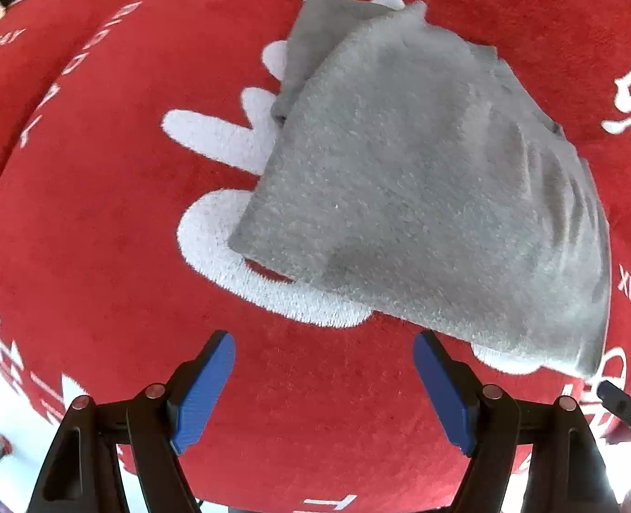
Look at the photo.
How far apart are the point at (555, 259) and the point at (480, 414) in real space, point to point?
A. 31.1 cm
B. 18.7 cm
B
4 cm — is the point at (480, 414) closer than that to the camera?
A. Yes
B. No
B
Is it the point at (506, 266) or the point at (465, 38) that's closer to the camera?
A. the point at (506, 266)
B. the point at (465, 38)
A
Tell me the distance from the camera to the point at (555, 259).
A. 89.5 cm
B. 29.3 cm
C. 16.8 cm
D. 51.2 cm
C
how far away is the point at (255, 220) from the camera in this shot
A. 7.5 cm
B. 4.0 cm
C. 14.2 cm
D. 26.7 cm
C
